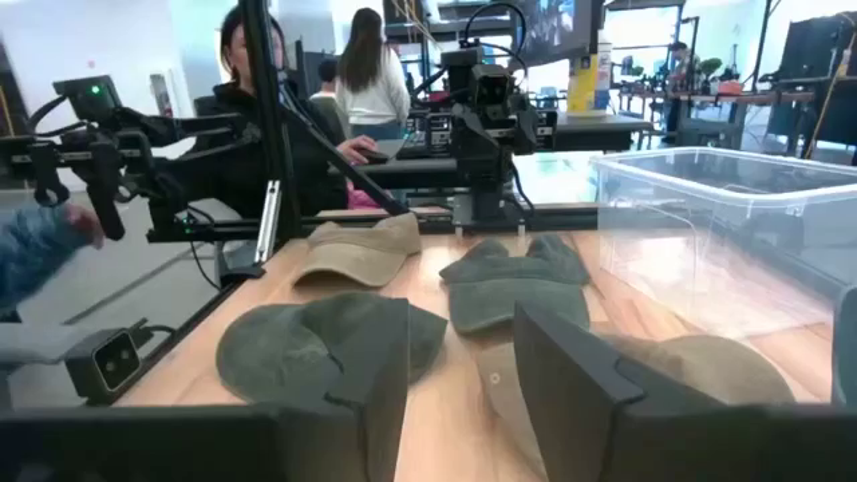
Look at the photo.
> how do i move the hand so it points straight at the beige hat located at (703, 360), left/right and up/down
A) left by 197 mm, down by 140 mm
B) right by 197 mm, down by 140 mm
C) right by 197 mm, up by 140 mm
D) left by 197 mm, up by 140 mm
B
> how do i move the hand so it points straight at the grey hat located at (277, 363), left/right and up/down
A) left by 136 mm, down by 168 mm
B) right by 136 mm, down by 168 mm
C) left by 136 mm, up by 168 mm
D) right by 136 mm, up by 168 mm
A
> How far in front of the tool tip does the grey hat located at (277, 363) sit along the gripper's pointing direction, ignoring sideways offset?
A) 320 mm
B) 138 mm
C) 90 mm
D) 210 mm
D
> Compute the depth of the beige hat located at (703, 360) in camera coordinates.
A) 322 mm
B) 606 mm
A
